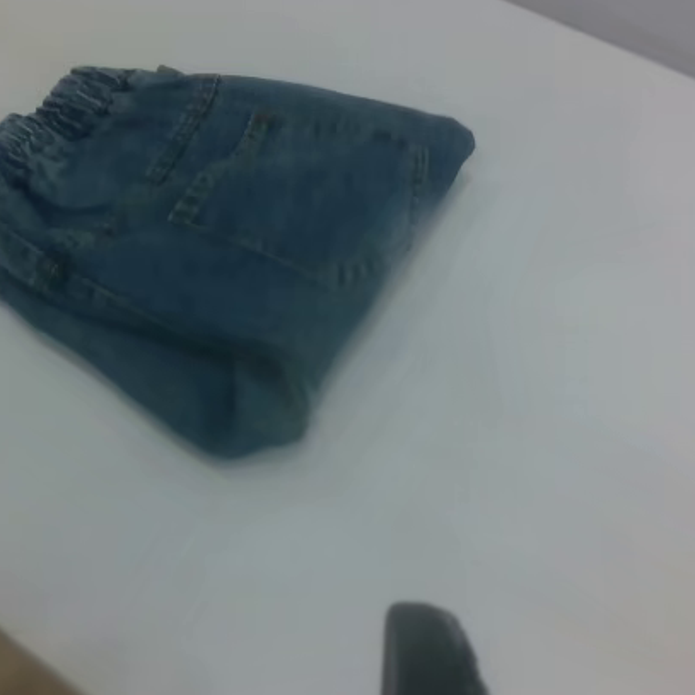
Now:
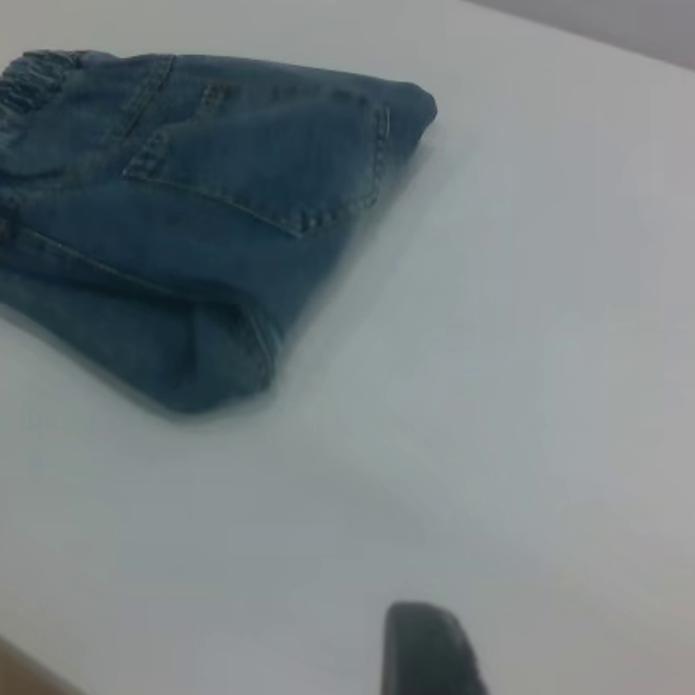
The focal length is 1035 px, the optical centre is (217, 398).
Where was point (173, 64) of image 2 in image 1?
[217, 90]
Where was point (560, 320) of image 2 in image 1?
[582, 374]
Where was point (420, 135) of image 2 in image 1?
[457, 171]
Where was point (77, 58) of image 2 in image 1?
[124, 79]
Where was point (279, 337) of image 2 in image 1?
[313, 389]
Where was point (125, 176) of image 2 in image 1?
[170, 220]
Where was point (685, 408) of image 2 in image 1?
[694, 472]
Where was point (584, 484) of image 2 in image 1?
[593, 545]
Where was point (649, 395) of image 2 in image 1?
[661, 456]
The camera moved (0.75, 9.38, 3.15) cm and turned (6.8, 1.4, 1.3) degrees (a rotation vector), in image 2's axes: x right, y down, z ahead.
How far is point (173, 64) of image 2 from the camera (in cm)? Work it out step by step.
Same point in image 1: (217, 90)
Lens distortion: small
With the camera's turn undone = (217, 90) rotated by (-6.8, -1.4, -1.3) degrees = (187, 220)
Disparity in y = 220 − 64 = 156 px
Pixels from centre = 220 − 398 = -178 px
Depth = (focal length × move down − pixels from centre × move ahead) / disparity = (1035 × 9.38 − (-178) × 3.15) / 156 = (9708.3 − (-560.7)) / 156 = 10269 / 156 = 65.8 cm
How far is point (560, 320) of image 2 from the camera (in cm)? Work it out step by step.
Same point in image 1: (582, 374)
Lens distortion: small
With the camera's turn undone = (582, 374) rotated by (-6.8, -1.4, -1.3) degrees = (556, 489)
Disparity in y = 489 − 320 = 169 px
Pixels from centre = 489 − 398 = 91 px
Depth = (focal length × move down − pixels from centre × move ahead) / disparity = (1035 × 9.38 − 91 × 3.15) / 169 = (9708.3 − 286.65) / 169 = 9421.65 / 169 = 55.7 cm
